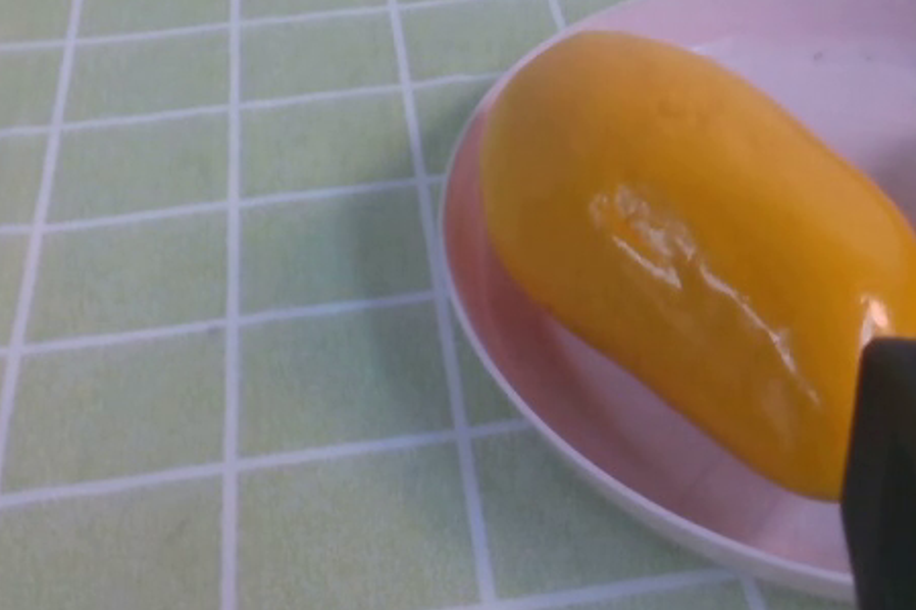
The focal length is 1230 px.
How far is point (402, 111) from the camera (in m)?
0.341
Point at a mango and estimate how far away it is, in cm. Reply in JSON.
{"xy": [666, 209], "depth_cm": 23.3}
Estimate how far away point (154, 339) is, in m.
0.284
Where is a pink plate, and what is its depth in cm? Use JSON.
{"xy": [910, 72], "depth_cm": 33.6}
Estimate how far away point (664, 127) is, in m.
0.245
